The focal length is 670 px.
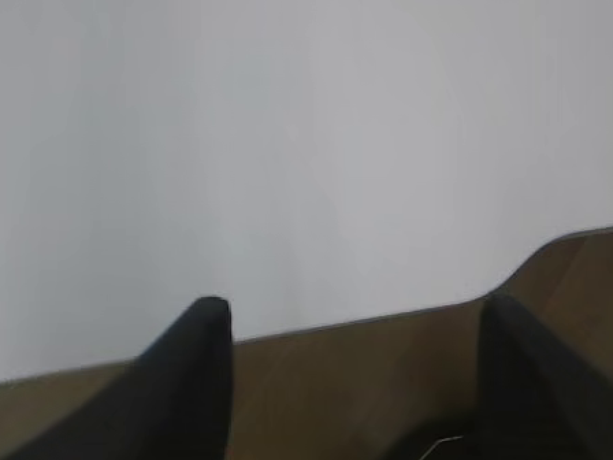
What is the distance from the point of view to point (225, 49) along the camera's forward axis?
356 millimetres

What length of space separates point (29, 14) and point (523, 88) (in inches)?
10.49

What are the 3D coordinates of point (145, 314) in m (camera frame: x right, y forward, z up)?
(-0.075, 0.327, -0.039)

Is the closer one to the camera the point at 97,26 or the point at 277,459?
the point at 97,26

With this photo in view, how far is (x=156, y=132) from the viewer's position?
1.137 feet

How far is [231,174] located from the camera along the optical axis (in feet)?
1.118

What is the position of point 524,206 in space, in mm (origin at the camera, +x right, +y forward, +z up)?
(110, 335, 12)

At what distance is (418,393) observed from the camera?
1014 mm

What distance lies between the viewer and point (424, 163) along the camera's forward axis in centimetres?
34.0

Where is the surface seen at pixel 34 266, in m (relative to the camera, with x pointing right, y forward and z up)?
(-0.129, 0.333, -0.017)

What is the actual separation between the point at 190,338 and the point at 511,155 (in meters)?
0.271

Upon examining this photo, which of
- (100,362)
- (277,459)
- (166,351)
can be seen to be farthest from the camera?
(277,459)

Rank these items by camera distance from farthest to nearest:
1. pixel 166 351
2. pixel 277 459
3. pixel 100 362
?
pixel 277 459, pixel 100 362, pixel 166 351

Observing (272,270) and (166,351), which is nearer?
(166,351)

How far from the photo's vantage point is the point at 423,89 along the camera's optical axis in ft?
1.145

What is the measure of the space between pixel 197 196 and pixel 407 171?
0.348 feet

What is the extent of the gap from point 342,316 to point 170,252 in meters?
0.089

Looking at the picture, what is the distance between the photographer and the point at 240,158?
0.343 metres

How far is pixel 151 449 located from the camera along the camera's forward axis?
0.273 ft

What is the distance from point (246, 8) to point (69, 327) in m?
0.186

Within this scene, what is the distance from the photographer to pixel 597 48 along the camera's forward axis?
0.352m

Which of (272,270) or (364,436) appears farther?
(364,436)
